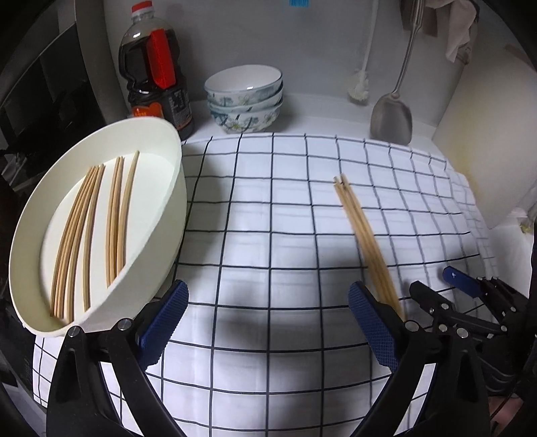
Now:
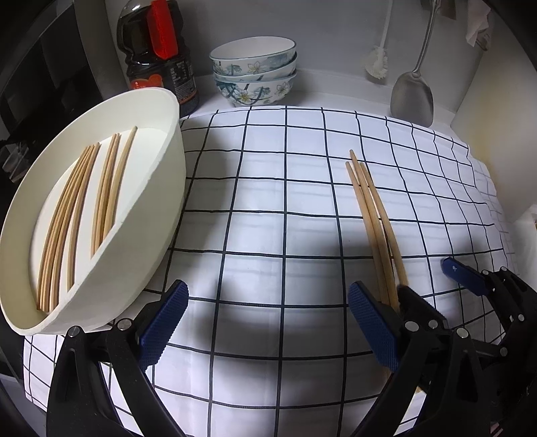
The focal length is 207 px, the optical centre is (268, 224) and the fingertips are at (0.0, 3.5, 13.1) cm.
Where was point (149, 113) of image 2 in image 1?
[151, 140]
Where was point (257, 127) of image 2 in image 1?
[247, 155]
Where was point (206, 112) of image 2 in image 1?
[201, 138]
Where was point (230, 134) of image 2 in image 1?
[223, 162]
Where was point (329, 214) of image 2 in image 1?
[308, 232]
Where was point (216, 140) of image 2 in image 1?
[211, 166]
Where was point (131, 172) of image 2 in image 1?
[138, 194]
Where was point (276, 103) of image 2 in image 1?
[264, 130]
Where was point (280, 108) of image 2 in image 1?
[267, 135]
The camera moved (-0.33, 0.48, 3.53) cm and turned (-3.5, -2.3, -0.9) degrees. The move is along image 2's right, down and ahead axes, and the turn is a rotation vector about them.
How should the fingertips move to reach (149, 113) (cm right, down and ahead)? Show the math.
Match in image 1: (151, 140)
Lens distortion: too large to triangulate
Depth ≈ 19.4 cm
Right of the camera ≈ -14.6 cm
Down from the camera ≈ -13.6 cm
From the fingertips = (right, down, depth) − fingertips = (-14.6, -13.6, 19.4) − (0.0, 3.5, 13.1) = (-14.6, -17.1, 6.3) cm
Between the fingers? no
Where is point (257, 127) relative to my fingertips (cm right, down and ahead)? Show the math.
Match in image 1: (247, 155)
Lens distortion: too large to triangulate
Depth ≈ 22.4 cm
Right of the camera ≈ -1.3 cm
Down from the camera ≈ -11.4 cm
From the fingertips = (right, down, depth) − fingertips = (-1.3, -11.4, 22.4) − (0.0, 3.5, 13.1) = (-1.3, -14.9, 9.3) cm
Between the fingers? no
